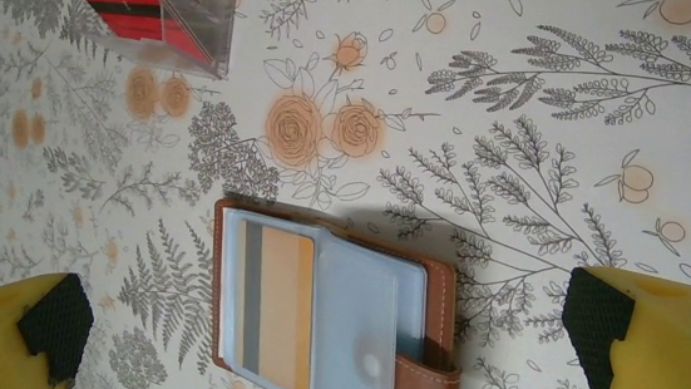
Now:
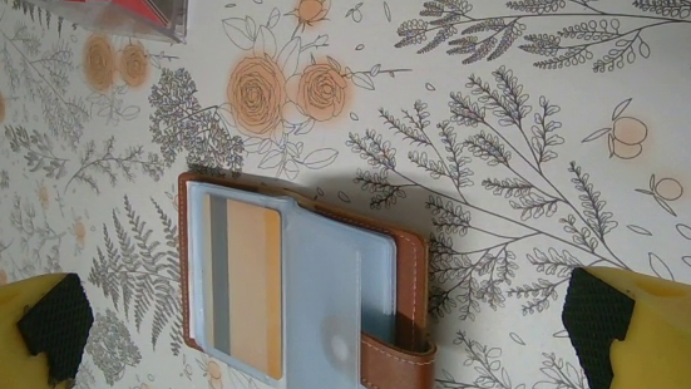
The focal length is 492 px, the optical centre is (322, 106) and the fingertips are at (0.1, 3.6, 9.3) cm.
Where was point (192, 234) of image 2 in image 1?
[226, 257]
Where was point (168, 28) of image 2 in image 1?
[212, 66]
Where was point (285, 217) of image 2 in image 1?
[318, 245]
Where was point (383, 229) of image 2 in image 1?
[414, 258]
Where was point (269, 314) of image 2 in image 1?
[298, 336]
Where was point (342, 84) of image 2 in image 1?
[375, 124]
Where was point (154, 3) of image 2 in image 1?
[201, 42]
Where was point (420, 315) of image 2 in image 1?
[447, 338]
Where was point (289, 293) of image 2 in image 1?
[321, 315]
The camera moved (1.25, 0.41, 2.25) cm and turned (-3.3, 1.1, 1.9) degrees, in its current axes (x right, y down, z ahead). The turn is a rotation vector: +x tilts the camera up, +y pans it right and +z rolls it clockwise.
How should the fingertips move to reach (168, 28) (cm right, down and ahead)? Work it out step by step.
Same point in image 1: (212, 66)
Lens distortion: small
Without the rotation = (212, 66) rotated by (3.3, -1.1, -1.9) degrees = (200, 41)
Disparity in x = 200 - 168 = 32 px
Pixels from centre = 200 - 322 = -122 px
Depth = (focal length * move right - pixels from centre * move ahead) / disparity = (492 * 1.25 - (-122) * 2.25) / 32 = (615 - (-274.5)) / 32 = 889.5 / 32 = 27.8 cm
Right of the camera = (x - centre x) * depth / focal length = (168 - 322) * 27.8 / 492 = -8.7 cm
Down from the camera = (y - centre y) * depth / focal length = (28 - 106) * 27.8 / 492 = -4.4 cm
Offset = (right, down, depth) - fingertips = (-8.7, -4.4, 27.8) - (0.1, 3.6, 9.3) = (-8.8, -8.0, 18.5) cm
Would closing now pinch that exact spot? no
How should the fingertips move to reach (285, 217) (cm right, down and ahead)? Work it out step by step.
Same point in image 1: (318, 245)
Lens distortion: small
Without the rotation = (318, 245) rotated by (3.3, -1.1, -1.9) degrees = (313, 215)
Disparity in x = 313 - 285 = 28 px
Pixels from centre = 313 - 322 = -9 px
Depth = (focal length * move right - pixels from centre * move ahead) / disparity = (492 * 1.25 - (-9) * 2.25) / 28 = (615 - (-20.25)) / 28 = 635.25 / 28 = 22.7 cm
Right of the camera = (x - centre x) * depth / focal length = (285 - 322) * 22.7 / 492 = -1.7 cm
Down from the camera = (y - centre y) * depth / focal length = (217 - 106) * 22.7 / 492 = 5.1 cm
Offset = (right, down, depth) - fingertips = (-1.7, 5.1, 22.7) - (0.1, 3.6, 9.3) = (-1.8, 1.5, 13.4) cm
Would closing now pinch that exact spot? no
